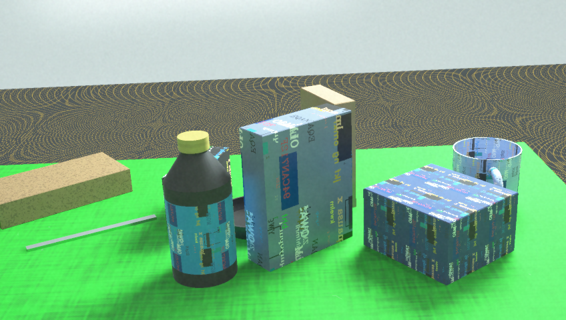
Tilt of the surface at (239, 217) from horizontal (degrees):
0
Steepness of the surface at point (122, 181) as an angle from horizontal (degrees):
90
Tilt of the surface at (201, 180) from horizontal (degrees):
55
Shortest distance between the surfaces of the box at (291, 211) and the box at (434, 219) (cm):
2.2
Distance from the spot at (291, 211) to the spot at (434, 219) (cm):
14.2
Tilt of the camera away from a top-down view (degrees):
69
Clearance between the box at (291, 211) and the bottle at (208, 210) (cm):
1.5
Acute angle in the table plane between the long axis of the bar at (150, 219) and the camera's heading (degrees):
62
